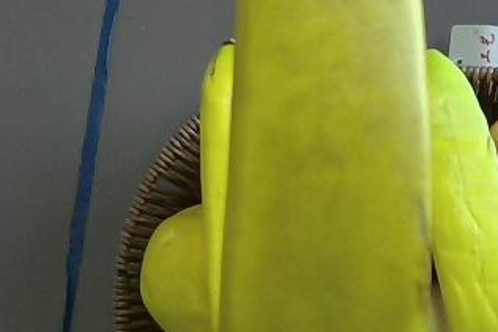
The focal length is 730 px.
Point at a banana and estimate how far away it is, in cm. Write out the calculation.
Pixel: (327, 252)
Endpoints: (231, 119), (428, 130)
Span in pixels = sqrt((428 - 231)**2 + (130 - 119)**2) = 197 px
True span ~ 3.3 cm
Depth = focal length * true span / span in pixels = 730 * 3.3 / 197 = 12.2 cm
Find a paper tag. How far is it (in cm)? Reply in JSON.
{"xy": [478, 46], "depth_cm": 39.7}
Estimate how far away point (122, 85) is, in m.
0.454
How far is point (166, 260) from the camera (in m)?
0.335
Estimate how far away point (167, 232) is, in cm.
34.4
